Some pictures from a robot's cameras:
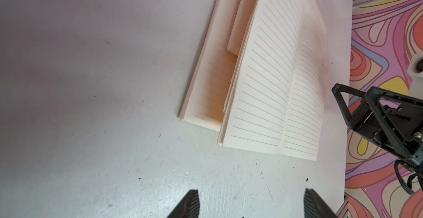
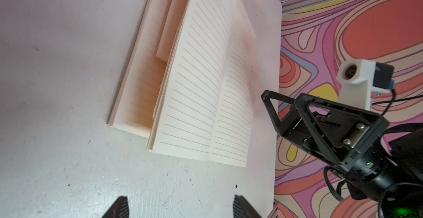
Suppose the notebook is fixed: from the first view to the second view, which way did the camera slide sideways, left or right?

right

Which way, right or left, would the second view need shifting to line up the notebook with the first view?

right

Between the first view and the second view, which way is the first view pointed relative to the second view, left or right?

left

